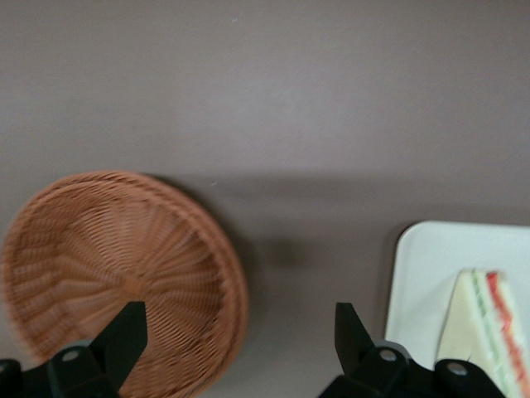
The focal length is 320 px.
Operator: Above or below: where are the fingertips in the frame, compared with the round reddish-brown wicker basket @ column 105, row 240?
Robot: Below.
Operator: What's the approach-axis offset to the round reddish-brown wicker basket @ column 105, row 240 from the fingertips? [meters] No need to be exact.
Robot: 0.23 meters.
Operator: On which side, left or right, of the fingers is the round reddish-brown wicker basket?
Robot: Left.
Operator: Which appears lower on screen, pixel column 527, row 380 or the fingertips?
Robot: Pixel column 527, row 380.
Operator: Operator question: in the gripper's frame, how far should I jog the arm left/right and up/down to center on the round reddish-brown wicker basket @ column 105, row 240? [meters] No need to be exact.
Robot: Left 0.19 meters, down 0.03 meters.
